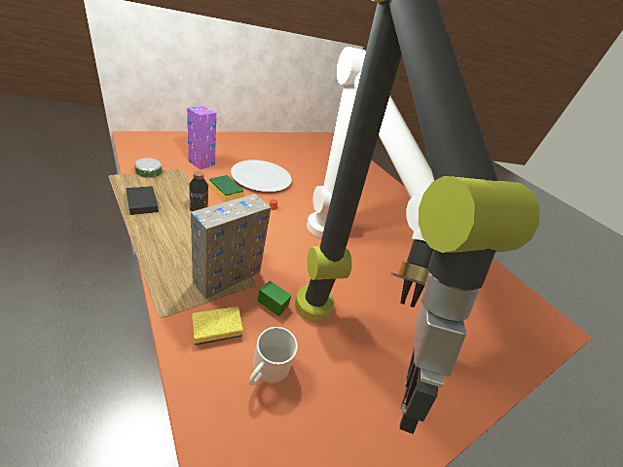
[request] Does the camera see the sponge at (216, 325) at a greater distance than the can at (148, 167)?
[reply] no
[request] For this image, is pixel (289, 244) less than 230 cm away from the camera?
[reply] yes
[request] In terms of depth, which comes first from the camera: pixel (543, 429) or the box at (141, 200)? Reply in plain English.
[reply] Weighing pixel (543, 429) against the box at (141, 200) for camera distance, the nearer is the box at (141, 200).
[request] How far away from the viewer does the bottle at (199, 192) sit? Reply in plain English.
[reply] The depth of the bottle at (199, 192) is 92.3 cm.
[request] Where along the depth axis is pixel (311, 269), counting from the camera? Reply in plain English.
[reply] In camera coordinates, pixel (311, 269) has a depth of 68.9 cm.
